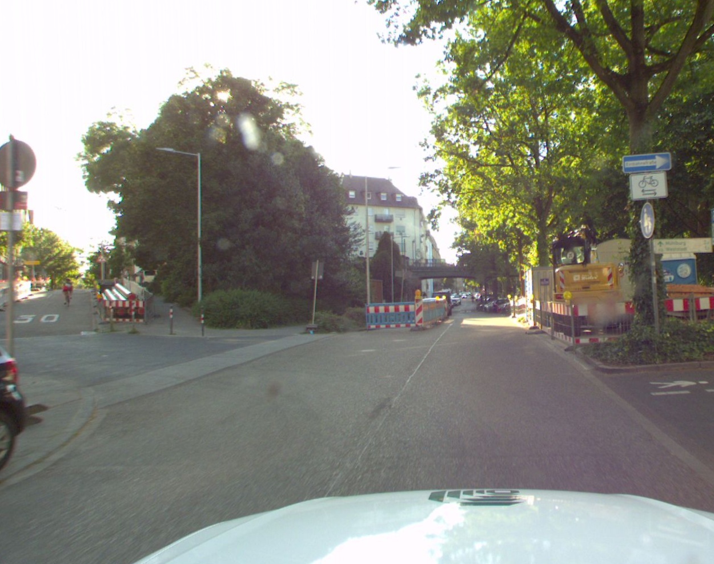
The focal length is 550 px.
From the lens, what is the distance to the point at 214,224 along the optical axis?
1026 inches

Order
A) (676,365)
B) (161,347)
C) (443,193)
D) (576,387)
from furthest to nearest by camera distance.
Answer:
(443,193) → (161,347) → (676,365) → (576,387)

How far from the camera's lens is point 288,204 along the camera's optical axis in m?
28.3

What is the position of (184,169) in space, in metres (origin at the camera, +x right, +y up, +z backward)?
(-7.48, 5.08, -27.22)

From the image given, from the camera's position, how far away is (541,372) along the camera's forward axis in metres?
8.78

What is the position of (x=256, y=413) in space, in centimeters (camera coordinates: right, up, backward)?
(-119, -163, -736)

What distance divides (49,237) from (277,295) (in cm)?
7269

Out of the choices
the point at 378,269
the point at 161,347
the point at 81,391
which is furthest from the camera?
the point at 378,269

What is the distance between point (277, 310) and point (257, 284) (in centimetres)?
232

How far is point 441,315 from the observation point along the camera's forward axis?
29978mm

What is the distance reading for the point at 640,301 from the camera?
9.28 m

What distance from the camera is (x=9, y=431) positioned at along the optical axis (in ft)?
19.1

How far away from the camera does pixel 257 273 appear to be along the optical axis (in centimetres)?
2758

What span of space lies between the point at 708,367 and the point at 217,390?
7.77 m

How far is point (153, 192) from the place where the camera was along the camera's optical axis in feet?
89.6

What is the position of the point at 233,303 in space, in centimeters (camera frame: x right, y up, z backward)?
(-473, -88, -2396)

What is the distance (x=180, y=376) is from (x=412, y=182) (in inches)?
617

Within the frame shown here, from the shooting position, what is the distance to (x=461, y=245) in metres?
58.0

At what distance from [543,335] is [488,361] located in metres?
5.44

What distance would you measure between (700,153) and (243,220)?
2054 centimetres

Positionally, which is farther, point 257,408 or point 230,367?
point 230,367

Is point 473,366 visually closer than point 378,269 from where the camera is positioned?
Yes
